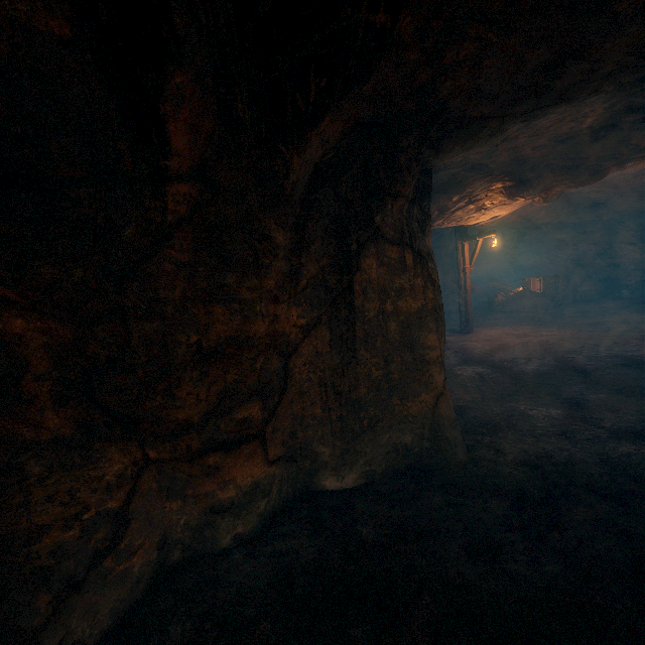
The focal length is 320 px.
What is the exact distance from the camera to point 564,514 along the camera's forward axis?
3.59 metres

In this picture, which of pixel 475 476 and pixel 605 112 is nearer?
pixel 475 476

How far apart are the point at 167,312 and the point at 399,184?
3237mm

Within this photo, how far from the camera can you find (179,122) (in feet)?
7.16

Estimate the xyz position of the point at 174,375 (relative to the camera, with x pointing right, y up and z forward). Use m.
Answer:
(-1.23, -0.44, 2.70)

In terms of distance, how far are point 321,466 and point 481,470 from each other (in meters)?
2.24

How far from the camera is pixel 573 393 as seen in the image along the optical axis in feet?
22.0

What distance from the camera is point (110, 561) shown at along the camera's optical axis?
282 centimetres

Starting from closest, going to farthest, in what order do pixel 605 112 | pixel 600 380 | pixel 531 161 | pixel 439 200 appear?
pixel 605 112, pixel 600 380, pixel 531 161, pixel 439 200

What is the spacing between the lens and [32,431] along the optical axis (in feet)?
7.86

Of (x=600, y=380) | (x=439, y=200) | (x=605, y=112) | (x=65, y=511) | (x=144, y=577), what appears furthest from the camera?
(x=439, y=200)

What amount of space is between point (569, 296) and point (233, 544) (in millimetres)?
23747

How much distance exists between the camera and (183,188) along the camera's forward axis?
2451 millimetres

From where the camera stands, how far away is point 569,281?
20156 millimetres

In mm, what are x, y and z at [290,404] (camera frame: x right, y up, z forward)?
(-390, -1008, 3957)

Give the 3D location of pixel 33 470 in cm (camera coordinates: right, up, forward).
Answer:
(-221, -113, 247)

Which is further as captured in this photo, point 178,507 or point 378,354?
point 378,354

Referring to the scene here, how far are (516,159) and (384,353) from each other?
6.22 metres

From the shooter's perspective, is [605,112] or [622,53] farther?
[605,112]

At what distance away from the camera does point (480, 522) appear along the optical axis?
143 inches

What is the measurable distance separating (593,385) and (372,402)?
564cm

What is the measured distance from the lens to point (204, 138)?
2.49 meters

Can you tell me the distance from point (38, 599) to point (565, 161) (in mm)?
11009
